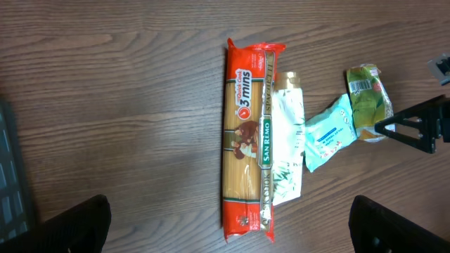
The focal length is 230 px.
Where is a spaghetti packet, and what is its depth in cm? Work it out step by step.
Pixel: (247, 211)
Edges: (245, 232), (256, 44)
Size in the image = √((256 − 245)² + (232 − 44)²) = 188 px
Physical size ≈ 28.3 cm
Depth = focal length × physical size / size in the image = 230 × 28.3 / 188 = 34.6 cm
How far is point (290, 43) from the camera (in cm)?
40.0
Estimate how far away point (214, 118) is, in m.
0.37
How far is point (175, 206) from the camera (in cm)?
35.3
